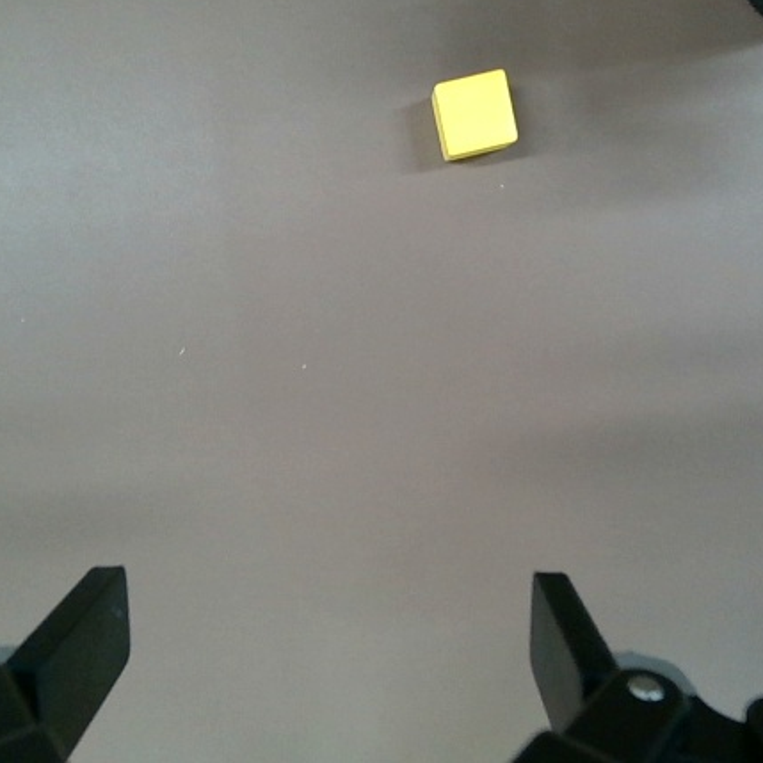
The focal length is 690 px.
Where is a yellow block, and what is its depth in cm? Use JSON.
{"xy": [473, 112], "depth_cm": 46.9}
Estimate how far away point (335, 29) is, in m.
0.514
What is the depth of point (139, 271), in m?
0.545
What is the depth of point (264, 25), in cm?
51.4
